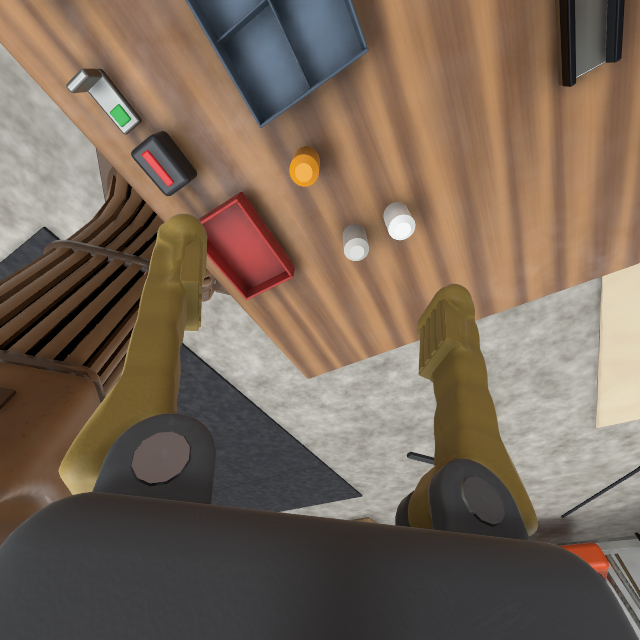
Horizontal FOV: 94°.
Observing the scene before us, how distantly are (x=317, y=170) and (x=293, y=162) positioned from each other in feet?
0.087

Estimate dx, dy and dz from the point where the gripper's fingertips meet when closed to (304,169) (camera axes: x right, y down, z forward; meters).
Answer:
(-0.018, -0.139, 0.178)

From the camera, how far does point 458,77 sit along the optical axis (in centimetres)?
30.1

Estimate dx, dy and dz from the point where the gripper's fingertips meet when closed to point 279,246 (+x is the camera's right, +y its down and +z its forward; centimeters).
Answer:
(-5.9, -8.5, 28.5)

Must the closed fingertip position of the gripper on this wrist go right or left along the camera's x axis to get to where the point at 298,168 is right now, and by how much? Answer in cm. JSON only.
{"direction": "left", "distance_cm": 2.4}

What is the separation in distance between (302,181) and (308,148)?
4.7 cm

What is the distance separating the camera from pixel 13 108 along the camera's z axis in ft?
3.118

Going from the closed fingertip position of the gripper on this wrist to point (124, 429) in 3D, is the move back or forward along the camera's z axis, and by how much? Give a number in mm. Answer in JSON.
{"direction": "back", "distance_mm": 77}

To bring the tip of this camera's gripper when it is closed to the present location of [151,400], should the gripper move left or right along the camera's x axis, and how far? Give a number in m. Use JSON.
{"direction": "left", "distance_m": 0.037}

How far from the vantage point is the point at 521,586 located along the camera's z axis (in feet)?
0.136

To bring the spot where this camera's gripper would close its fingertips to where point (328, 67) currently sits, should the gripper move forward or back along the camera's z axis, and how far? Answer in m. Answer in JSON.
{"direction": "forward", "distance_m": 0.160}

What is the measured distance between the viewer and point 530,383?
1772mm

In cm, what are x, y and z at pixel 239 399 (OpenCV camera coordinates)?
(-51.6, 50.9, 190.8)

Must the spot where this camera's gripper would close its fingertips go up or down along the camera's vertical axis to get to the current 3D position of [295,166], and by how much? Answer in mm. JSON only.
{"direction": "up", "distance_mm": 142}

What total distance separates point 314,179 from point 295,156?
3.0cm

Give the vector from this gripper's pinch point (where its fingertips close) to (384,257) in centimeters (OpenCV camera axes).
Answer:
(9.2, -7.2, 29.7)

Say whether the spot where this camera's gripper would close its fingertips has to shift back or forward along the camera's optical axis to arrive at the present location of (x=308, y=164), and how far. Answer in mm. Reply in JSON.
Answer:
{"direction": "forward", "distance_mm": 176}

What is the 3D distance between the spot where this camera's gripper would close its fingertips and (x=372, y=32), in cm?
29.6

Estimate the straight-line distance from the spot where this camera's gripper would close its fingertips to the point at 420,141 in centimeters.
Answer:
29.6

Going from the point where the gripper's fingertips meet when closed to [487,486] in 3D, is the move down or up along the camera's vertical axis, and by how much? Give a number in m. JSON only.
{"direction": "down", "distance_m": 0.055}
